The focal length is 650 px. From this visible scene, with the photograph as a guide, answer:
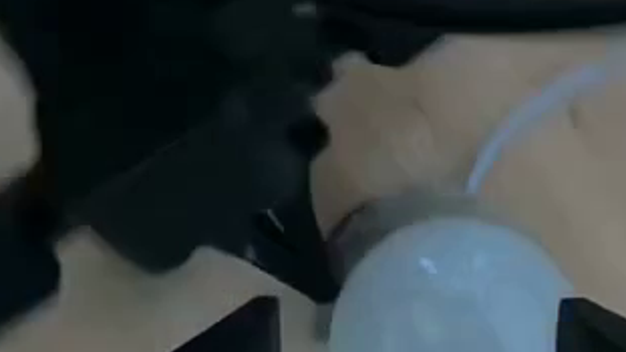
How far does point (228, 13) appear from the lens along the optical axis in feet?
0.50

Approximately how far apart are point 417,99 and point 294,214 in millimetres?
98

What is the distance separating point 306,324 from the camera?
289mm

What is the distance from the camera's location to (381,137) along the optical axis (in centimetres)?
29.6

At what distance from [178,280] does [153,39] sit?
16.5 centimetres

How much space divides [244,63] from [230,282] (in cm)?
16.2

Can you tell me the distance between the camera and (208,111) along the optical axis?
15.0 cm

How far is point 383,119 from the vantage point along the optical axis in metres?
0.30

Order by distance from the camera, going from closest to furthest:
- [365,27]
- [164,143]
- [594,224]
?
[164,143] < [365,27] < [594,224]

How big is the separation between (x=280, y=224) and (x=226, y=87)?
9.0 centimetres

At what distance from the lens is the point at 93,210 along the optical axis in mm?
155

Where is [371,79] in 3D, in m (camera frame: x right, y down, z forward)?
(0.027, -0.044, 0.300)

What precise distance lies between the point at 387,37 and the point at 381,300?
0.279 ft

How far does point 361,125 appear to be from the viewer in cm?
29.8

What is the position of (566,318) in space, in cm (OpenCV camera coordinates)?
(3.9, 2.2, 9.6)

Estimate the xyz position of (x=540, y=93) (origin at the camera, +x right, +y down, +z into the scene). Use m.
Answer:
(0.104, -0.038, 0.292)

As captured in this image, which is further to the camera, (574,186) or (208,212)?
(574,186)

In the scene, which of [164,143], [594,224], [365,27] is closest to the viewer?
[164,143]

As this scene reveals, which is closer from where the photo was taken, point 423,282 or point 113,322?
point 423,282

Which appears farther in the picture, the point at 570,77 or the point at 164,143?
the point at 570,77

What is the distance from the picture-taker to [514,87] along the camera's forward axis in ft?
0.96

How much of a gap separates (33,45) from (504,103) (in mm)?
205

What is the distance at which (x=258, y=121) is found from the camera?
6.16 inches
